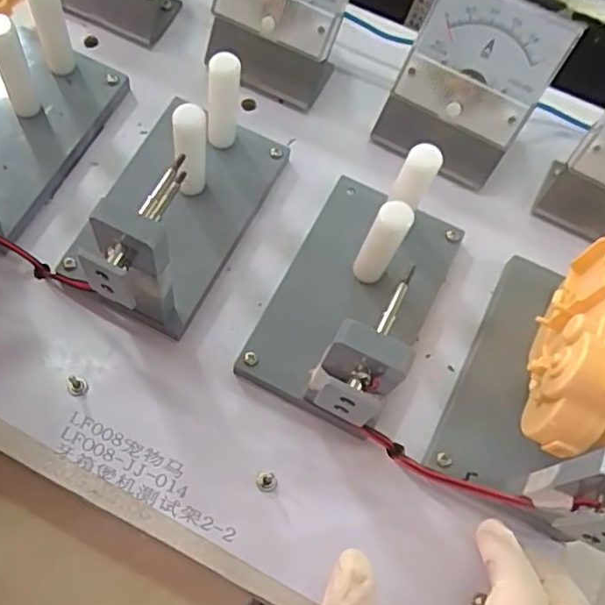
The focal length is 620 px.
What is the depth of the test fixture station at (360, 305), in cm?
26.2
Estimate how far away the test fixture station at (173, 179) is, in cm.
27.1
